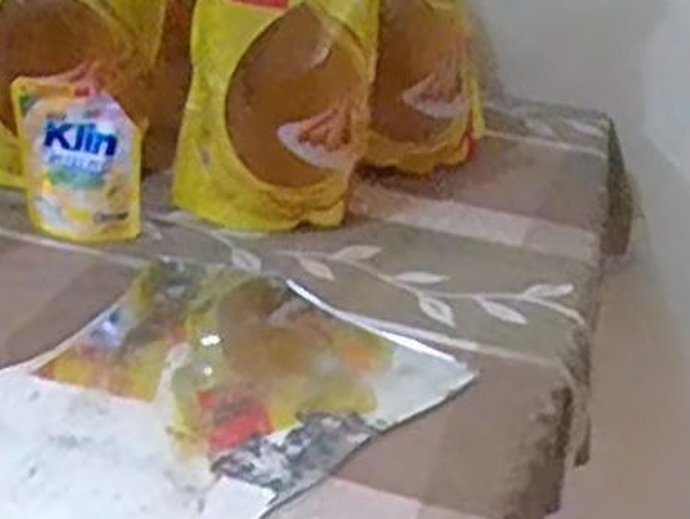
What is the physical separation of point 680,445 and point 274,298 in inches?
31.62

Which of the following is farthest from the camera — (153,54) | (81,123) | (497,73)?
(497,73)

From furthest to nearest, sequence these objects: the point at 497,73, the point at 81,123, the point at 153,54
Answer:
the point at 497,73 → the point at 153,54 → the point at 81,123

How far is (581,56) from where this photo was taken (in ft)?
4.08

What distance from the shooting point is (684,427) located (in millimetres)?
1450

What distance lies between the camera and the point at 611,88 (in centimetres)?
126.1

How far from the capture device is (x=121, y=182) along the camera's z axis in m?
0.84

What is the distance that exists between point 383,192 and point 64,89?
0.28 metres

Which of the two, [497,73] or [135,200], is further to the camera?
[497,73]

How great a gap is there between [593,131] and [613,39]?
0.14 m

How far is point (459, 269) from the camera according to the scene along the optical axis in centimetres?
85.8

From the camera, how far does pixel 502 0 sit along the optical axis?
48.19 inches

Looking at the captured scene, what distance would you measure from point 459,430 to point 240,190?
273mm

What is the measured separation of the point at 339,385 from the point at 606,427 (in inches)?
32.13

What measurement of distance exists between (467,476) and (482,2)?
2.342 ft

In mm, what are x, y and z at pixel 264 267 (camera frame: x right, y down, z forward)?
(-59, 6, 837)

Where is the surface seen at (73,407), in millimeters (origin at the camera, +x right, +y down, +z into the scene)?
(-160, 87, 677)

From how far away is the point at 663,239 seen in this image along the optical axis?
1.35m

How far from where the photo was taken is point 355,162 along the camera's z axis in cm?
89.4

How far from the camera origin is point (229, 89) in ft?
2.79

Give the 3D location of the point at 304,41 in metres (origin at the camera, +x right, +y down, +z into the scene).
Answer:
(-0.029, -0.158, 0.829)

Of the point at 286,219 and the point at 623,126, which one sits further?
the point at 623,126

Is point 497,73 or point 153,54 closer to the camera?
point 153,54
